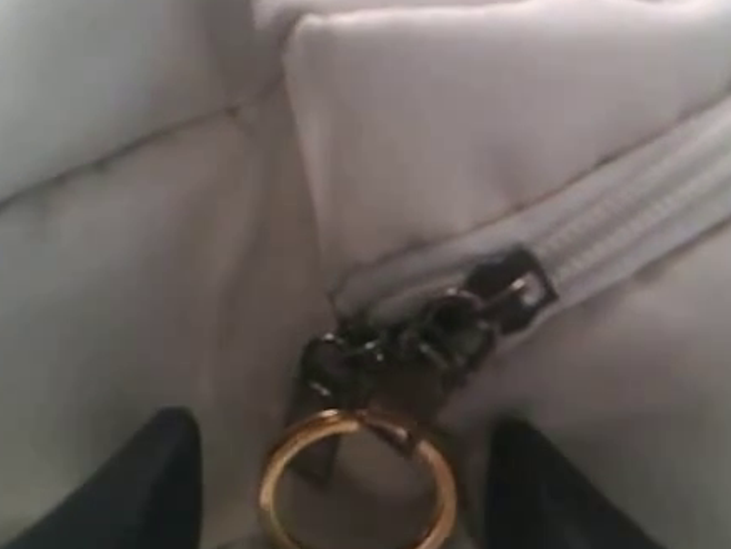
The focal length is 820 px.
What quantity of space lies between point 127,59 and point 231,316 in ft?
0.13

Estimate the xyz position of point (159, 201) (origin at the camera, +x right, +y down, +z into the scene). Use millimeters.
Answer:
(-30, -11, 118)

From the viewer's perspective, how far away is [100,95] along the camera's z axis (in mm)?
119

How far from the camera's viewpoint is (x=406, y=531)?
0.11 metres

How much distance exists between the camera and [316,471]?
115 mm

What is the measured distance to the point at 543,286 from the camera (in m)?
0.11

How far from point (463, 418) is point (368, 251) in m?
0.03

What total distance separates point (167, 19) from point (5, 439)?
0.210 feet

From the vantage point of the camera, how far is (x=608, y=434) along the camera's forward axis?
0.11m

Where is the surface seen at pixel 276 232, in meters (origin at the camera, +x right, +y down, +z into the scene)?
(-0.013, -0.006, 0.120)

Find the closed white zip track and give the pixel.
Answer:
[718, 182]

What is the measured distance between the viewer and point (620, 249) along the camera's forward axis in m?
0.11

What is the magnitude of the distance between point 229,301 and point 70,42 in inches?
1.77

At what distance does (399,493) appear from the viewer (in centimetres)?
11.5

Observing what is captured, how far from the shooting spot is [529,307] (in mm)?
108
